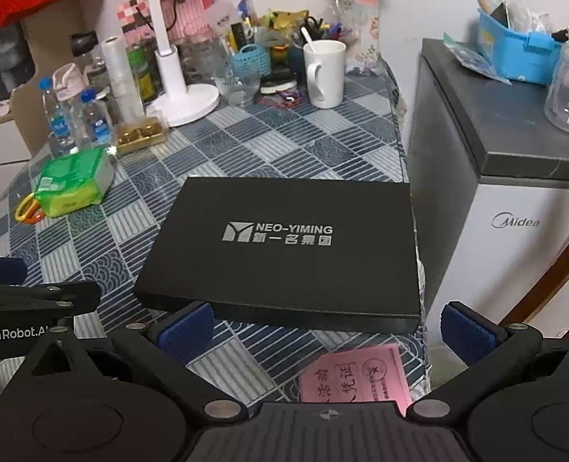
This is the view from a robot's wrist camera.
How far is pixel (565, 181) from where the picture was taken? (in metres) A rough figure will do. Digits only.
0.45

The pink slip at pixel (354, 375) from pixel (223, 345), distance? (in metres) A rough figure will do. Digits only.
0.14

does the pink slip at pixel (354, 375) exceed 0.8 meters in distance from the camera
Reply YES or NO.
NO

